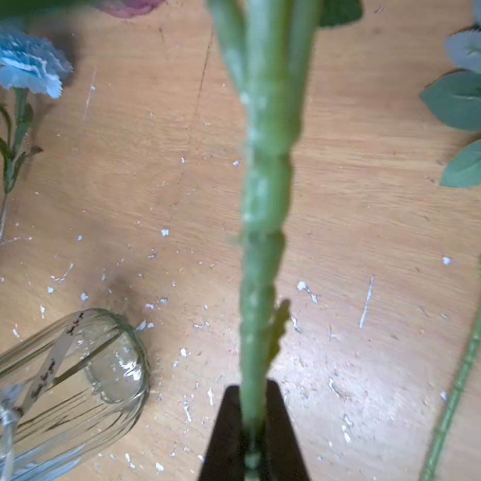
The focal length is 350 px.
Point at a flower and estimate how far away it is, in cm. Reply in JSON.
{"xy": [34, 65], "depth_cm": 28.0}
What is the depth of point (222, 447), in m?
0.073
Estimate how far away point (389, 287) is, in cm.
20.4
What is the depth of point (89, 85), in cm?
30.7
